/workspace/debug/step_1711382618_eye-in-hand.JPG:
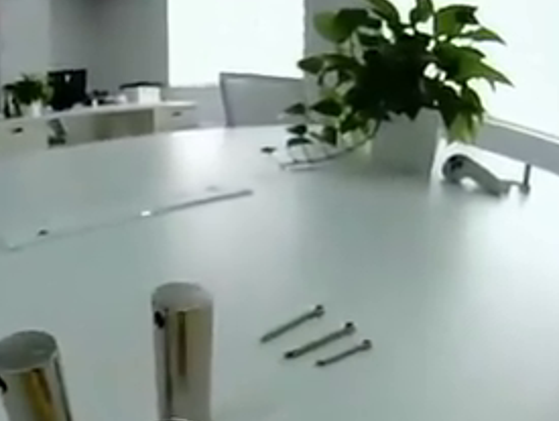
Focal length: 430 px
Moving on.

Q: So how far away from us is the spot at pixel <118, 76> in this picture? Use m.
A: roughly 4.945 meters
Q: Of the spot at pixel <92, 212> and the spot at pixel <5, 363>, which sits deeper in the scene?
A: the spot at pixel <92, 212>
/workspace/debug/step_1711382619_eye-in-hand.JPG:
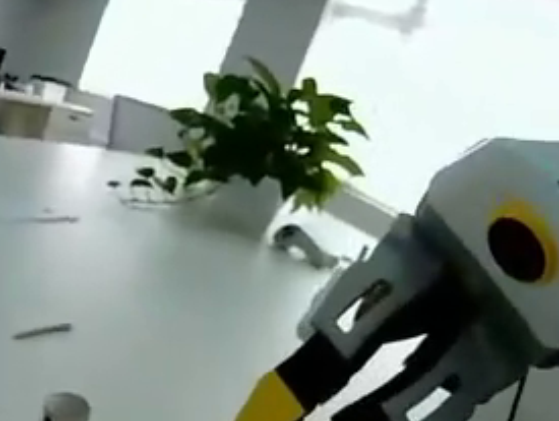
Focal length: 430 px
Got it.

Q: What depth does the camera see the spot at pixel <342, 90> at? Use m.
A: roughly 2.725 meters
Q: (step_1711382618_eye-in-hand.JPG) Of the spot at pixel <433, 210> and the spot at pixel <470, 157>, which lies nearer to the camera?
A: the spot at pixel <433, 210>
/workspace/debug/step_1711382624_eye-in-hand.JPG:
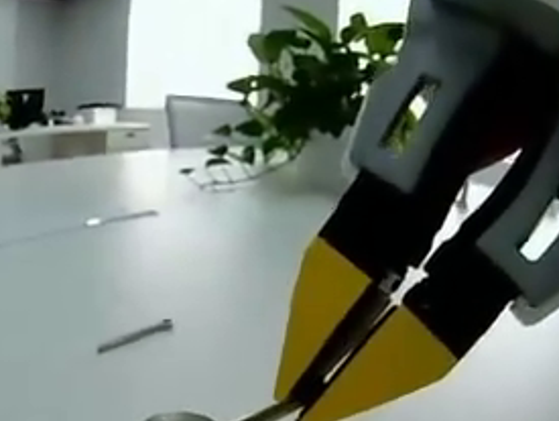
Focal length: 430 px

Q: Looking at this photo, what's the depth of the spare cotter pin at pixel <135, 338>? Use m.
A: roughly 0.225 meters
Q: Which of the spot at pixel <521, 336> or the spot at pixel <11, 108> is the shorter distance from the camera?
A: the spot at pixel <521, 336>
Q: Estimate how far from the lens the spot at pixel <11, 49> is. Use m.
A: roughly 4.495 meters
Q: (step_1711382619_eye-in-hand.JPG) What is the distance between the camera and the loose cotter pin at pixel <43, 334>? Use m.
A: roughly 0.275 meters
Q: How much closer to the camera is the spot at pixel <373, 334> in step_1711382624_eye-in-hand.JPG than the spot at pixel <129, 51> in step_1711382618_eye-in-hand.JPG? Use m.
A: 4.638 meters
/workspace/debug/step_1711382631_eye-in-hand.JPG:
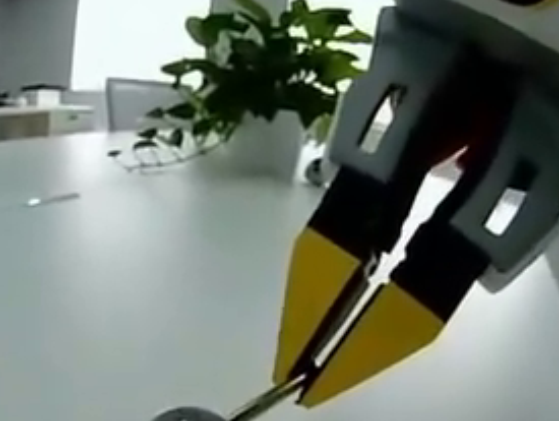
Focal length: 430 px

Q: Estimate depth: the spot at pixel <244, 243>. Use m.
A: roughly 0.406 meters
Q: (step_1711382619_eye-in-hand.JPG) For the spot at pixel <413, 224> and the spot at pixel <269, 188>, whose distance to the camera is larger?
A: the spot at pixel <269, 188>
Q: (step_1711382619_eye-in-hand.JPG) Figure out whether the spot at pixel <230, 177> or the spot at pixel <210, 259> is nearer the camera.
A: the spot at pixel <210, 259>
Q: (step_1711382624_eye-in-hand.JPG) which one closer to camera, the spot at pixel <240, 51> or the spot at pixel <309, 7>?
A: the spot at pixel <309, 7>
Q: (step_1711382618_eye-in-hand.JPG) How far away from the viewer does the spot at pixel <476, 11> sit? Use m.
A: roughly 0.679 meters
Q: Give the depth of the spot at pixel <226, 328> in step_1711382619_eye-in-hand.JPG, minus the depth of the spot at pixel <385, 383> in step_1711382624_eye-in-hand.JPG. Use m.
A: 0.332 meters
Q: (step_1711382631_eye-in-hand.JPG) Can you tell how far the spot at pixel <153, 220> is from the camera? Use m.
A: roughly 0.424 meters
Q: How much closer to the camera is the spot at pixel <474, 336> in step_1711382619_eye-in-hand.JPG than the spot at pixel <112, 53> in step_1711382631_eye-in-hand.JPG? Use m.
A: 3.489 meters
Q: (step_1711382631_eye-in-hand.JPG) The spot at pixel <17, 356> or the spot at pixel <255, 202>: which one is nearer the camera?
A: the spot at pixel <17, 356>
